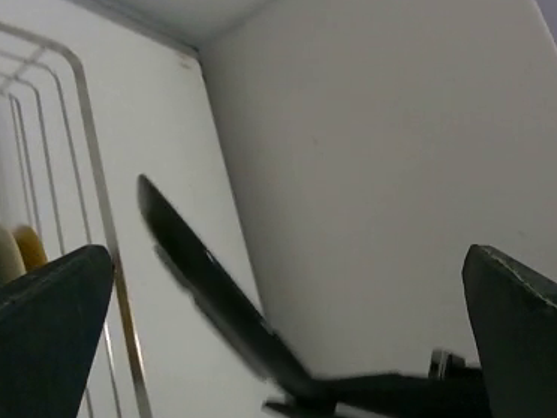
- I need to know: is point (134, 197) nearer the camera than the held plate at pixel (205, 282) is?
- no
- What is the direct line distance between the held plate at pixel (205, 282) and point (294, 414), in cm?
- About 6.9 cm, straight-line.
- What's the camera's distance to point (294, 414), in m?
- It's about 0.251 m away.
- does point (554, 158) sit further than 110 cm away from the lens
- no
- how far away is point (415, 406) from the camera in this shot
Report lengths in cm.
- About 23.2 cm.
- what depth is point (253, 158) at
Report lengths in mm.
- Close to 1007 mm.
